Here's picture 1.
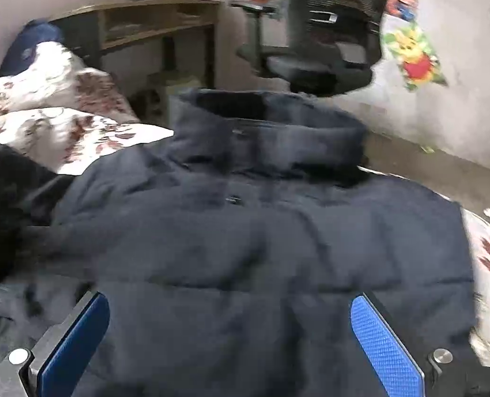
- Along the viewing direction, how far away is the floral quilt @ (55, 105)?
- From where the picture was taken, the floral quilt @ (55, 105) is about 49.4 cm away.
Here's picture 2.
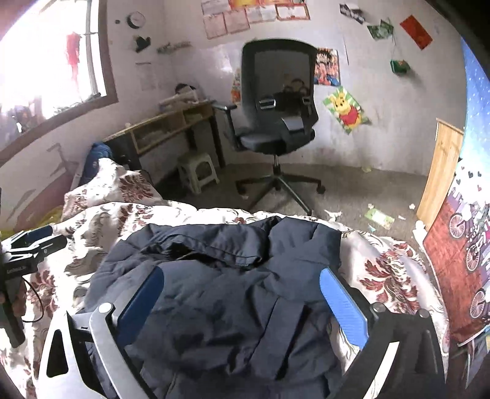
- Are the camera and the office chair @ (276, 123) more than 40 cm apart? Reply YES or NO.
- YES
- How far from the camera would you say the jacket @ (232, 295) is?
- From the lens, the jacket @ (232, 295) is about 24.1 cm away.
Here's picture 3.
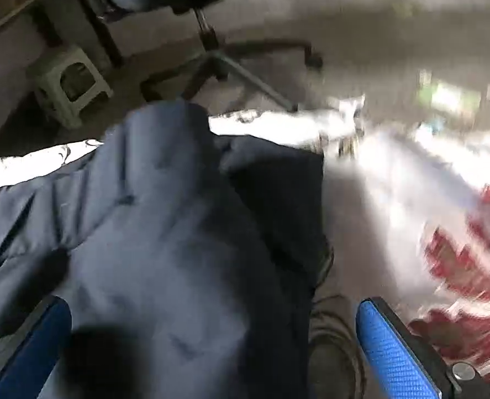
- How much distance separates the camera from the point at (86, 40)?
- The point at (86, 40) has a depth from the camera of 150.4 cm.
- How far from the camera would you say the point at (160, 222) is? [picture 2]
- The picture puts the point at (160, 222) at a depth of 51.9 cm.
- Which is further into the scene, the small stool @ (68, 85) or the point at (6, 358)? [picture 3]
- Of the pair the small stool @ (68, 85) and the point at (6, 358), the one farther out is the small stool @ (68, 85).
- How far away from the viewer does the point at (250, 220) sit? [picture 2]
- The picture puts the point at (250, 220) at a depth of 47.7 cm.
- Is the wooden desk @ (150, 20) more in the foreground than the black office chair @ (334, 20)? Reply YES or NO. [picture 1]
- NO
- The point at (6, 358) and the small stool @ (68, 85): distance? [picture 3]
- The segment joining the point at (6, 358) and the small stool @ (68, 85) has a length of 142.3 cm.
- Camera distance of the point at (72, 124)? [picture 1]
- From the look of it, the point at (72, 124) is 48.4 cm from the camera.
